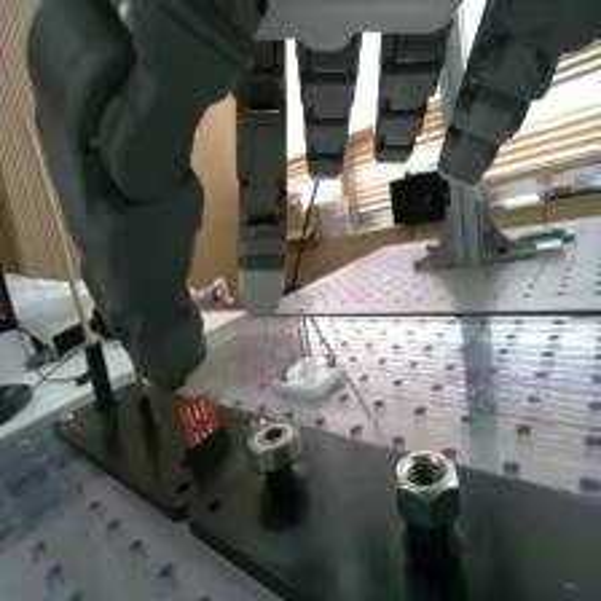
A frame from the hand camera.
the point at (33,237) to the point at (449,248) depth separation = 1.534 meters
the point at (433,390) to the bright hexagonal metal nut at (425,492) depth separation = 0.105 meters
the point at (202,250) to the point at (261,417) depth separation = 2.750 meters
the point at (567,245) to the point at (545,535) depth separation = 0.324 meters
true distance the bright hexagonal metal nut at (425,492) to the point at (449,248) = 0.419 meters
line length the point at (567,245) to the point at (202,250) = 2.787 meters
